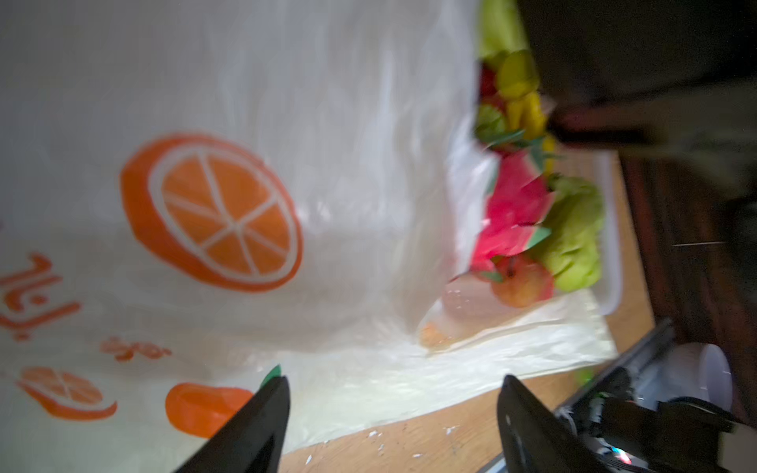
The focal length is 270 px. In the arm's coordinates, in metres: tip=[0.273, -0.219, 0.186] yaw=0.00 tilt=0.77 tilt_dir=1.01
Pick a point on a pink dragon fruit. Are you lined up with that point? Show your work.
Pink dragon fruit: pixel (521, 199)
Spot straight below the gripper: (301, 329)
Gap right in the image ≈ 0.131 m
Gap up in the image ≈ 0.095 m
Image right, in the arm's axes = (cos(yaw), sin(yaw)) = (cos(0.00), sin(0.00)) = (1.000, 0.000)
Image up, in the arm's axes = (-sin(yaw), cos(yaw)) = (0.000, 1.000)
Move = gap right × image right + gap up × image up = 0.131 × (1.000, 0.000) + 0.095 × (0.000, 1.000) = (0.131, 0.095) m
New position = tip + move = (0.273, -0.219) + (0.131, 0.095) = (0.404, -0.124) m
Length of the move = √(0.131² + 0.095²) = 0.162 m
Lined up (within 0.02 m)? 0.162 ≥ 0.02, so no
